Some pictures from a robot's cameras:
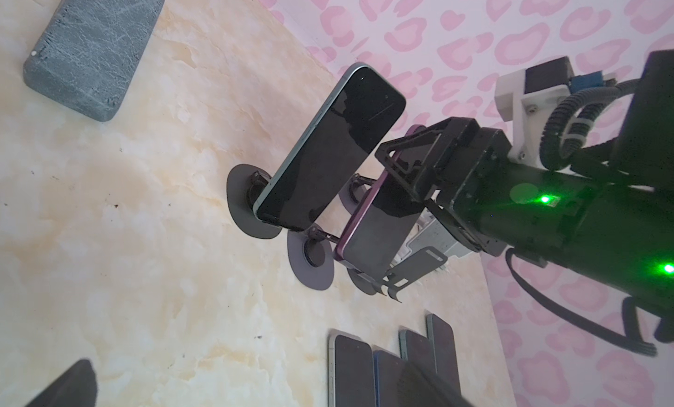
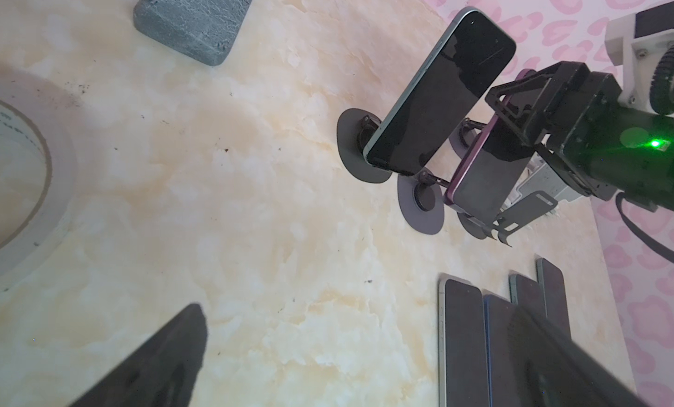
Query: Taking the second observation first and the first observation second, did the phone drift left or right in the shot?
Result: left
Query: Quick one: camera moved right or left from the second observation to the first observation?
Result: right
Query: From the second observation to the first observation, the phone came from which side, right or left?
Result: right
